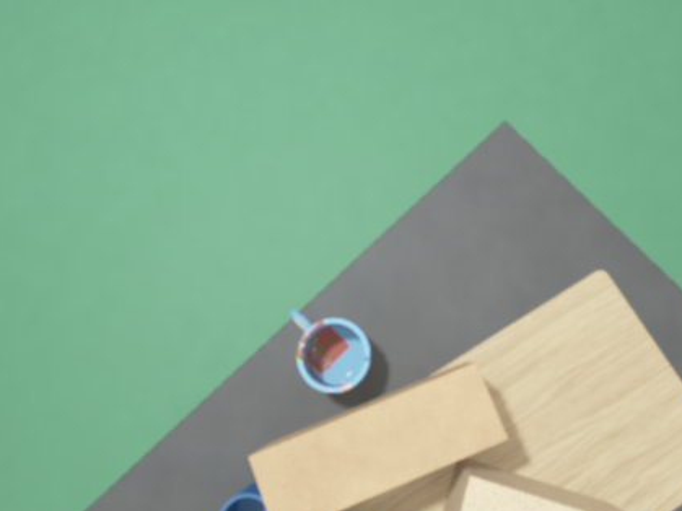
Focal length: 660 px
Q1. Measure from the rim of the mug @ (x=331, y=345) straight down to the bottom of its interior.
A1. 6.0 cm

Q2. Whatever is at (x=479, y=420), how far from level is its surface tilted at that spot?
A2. 0 degrees

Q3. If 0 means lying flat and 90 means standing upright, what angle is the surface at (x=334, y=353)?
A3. 0 degrees

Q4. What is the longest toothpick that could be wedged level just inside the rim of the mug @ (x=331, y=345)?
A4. 6.8 cm

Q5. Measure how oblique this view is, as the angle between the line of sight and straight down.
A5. 10 degrees

